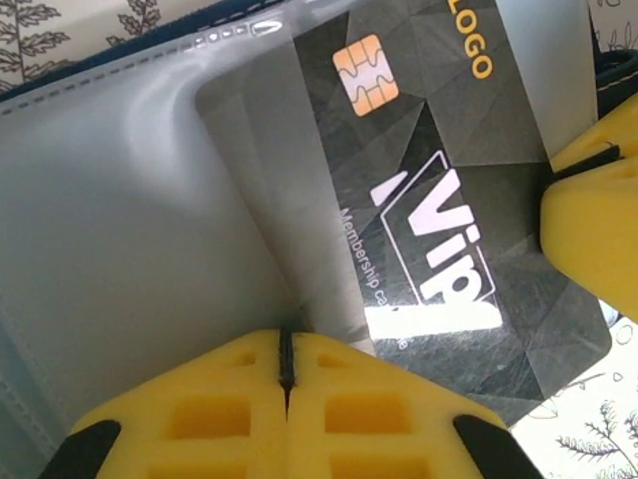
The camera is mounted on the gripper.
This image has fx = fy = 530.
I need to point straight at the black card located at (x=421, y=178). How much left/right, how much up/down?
The move is 2.3 cm to the right and 3.0 cm up.

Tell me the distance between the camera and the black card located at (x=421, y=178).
Approximately 9.0 cm.

